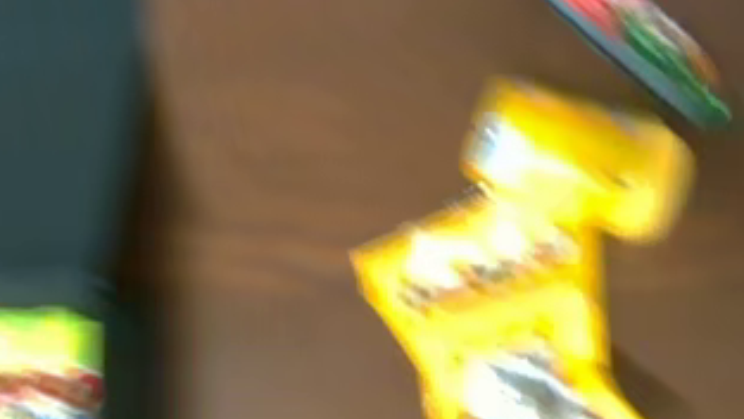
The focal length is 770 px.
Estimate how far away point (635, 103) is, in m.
0.420
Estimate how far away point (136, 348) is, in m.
0.410
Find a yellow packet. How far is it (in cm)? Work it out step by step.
Position in the image: (588, 163)
Edge pixels: (561, 217), (595, 105)
Size in pixels = √((595 − 561)² + (217 − 105)²) = 117 px
Real size ≈ 5.7 cm
Depth = focal length × real size / size in pixels = 770 × 5.7 / 117 = 37.5 cm
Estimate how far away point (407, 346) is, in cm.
38.9
